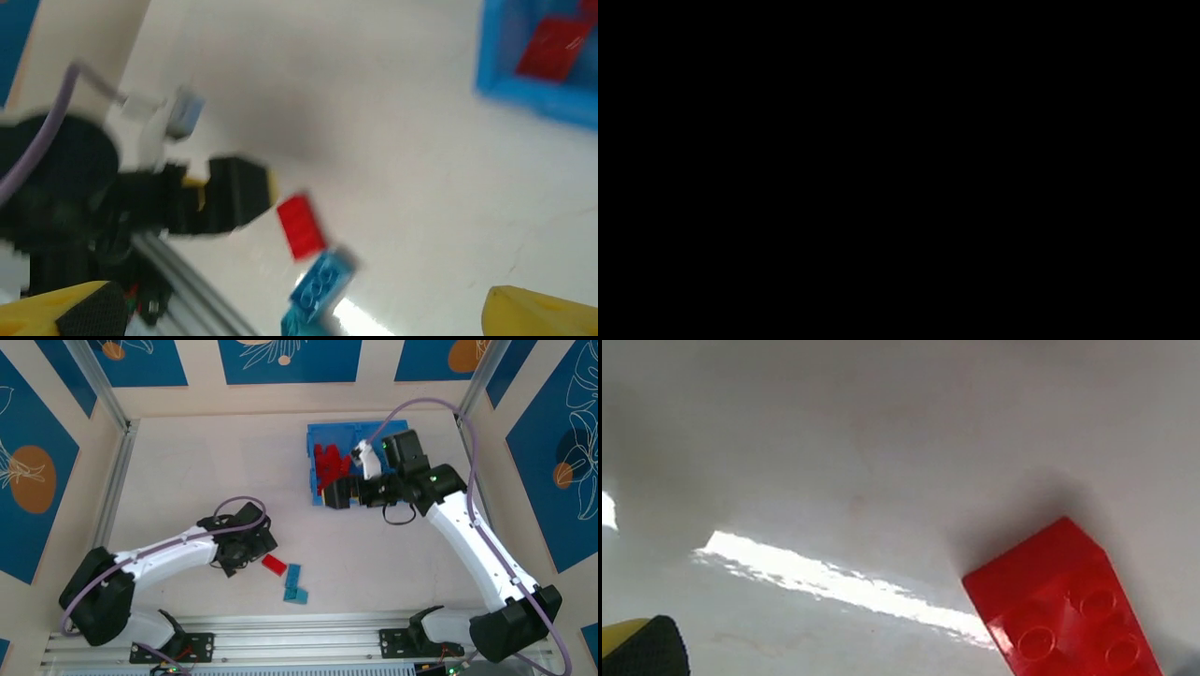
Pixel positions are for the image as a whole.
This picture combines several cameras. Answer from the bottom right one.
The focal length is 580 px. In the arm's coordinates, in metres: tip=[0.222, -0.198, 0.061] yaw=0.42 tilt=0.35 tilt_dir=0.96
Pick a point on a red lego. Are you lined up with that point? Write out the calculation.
Red lego: at (1078, 659)
Going straight down, the gripper lands at: (902, 529)
Gap right in the picture ~ 0.036 m
Gap up in the picture ~ -0.030 m
Picture right, in the arm's axes = (cos(yaw), sin(yaw)) = (cos(0.42), sin(0.42)) = (0.913, 0.408)
Picture up, in the arm's axes = (-sin(yaw), cos(yaw)) = (-0.408, 0.913)
Move = gap right * picture right + gap up * picture up = 0.036 * (0.913, 0.408) + (-0.030) * (-0.408, 0.913) = (0.045, -0.013) m
New position = tip + move = (0.222, -0.198) + (0.045, -0.013) = (0.267, -0.211) m
Length of the move = sqrt(0.045**2 + (-0.013)**2) = 0.047 m
Lined up (within 0.02 m)? 0.047 >= 0.02, so no
